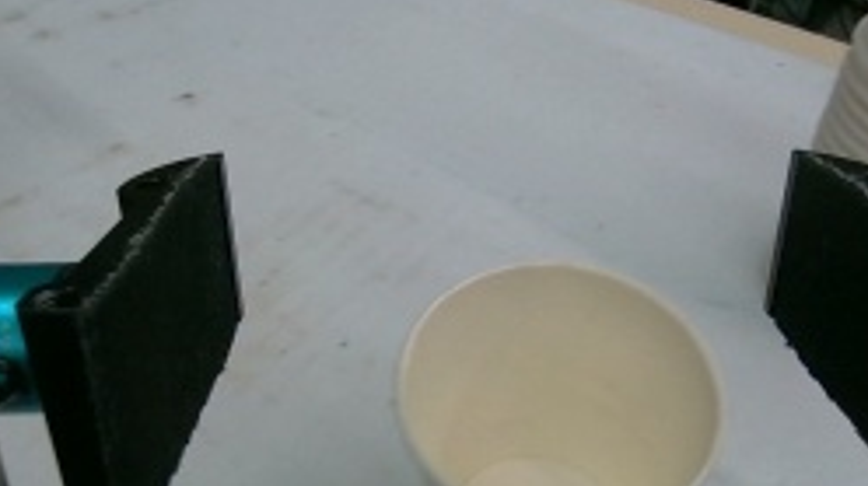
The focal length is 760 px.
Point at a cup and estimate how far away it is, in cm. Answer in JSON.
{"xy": [561, 393], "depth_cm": 21.5}
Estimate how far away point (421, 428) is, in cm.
18.0
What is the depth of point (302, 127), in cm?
37.8
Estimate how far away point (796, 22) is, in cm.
169.0
